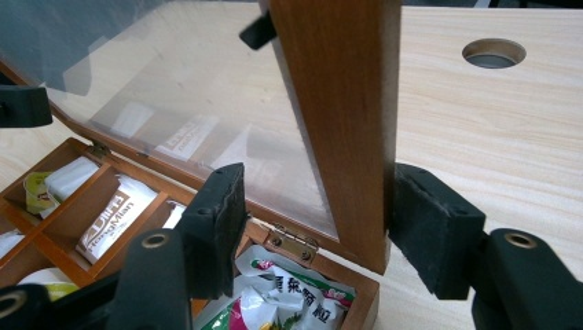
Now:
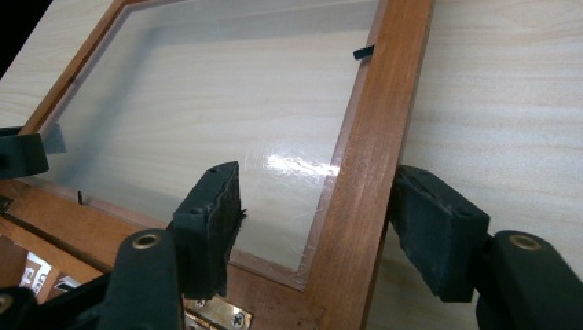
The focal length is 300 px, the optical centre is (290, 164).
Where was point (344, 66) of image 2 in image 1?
hidden
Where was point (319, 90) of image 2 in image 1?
hidden
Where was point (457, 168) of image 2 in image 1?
hidden
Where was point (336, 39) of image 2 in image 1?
hidden
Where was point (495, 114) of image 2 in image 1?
[473, 171]
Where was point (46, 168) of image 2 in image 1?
moved
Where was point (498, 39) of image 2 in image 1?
[480, 130]
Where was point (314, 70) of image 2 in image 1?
hidden
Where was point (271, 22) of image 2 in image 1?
hidden
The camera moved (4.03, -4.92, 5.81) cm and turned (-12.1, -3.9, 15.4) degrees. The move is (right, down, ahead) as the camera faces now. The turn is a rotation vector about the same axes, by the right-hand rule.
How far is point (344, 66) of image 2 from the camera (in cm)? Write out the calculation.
In image 1: hidden, so can't triangulate
Depth ≈ 17.1 cm
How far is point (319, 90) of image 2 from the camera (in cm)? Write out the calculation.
In image 1: hidden, so can't triangulate
Depth ≈ 17.2 cm
